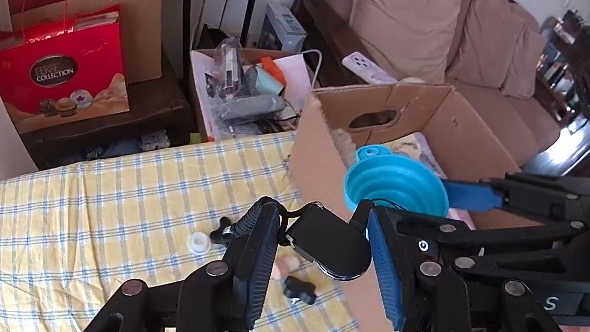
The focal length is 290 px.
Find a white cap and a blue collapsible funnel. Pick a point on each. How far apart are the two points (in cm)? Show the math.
White cap: pixel (198, 243), depth ~ 28.9 cm
Blue collapsible funnel: pixel (380, 173), depth ~ 19.1 cm
Difference across the image ~ 20.0 cm
Depth difference = 28.9 - 19.1 = 9.8 cm
Distance = sqrt(difference across the image**2 + depth difference**2) = sqrt(20.0**2 + 9.8**2) = 22.3 cm
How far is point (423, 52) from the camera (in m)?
0.999
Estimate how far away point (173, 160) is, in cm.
34.8
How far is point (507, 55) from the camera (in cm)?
136.2
